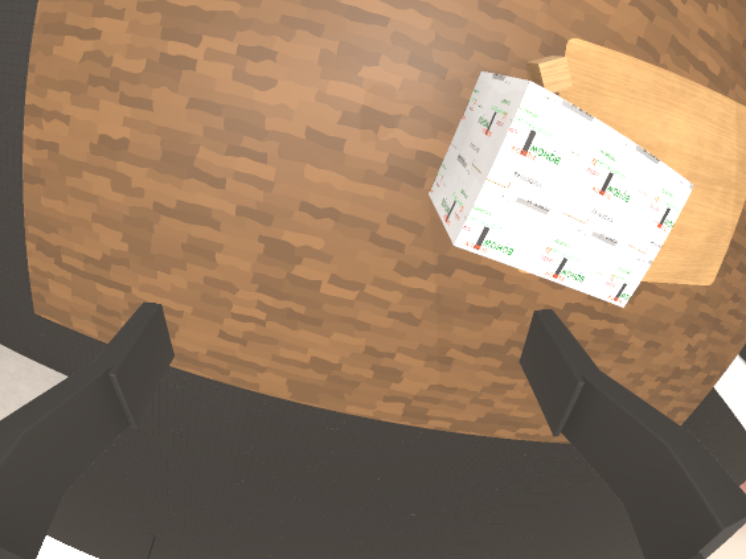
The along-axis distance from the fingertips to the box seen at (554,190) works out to 13.3 centimetres.
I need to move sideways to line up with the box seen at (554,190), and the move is 12.7 centimetres right.
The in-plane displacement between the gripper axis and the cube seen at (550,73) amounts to 15.1 centimetres right and 7.9 centimetres up.
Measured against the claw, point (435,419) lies right.
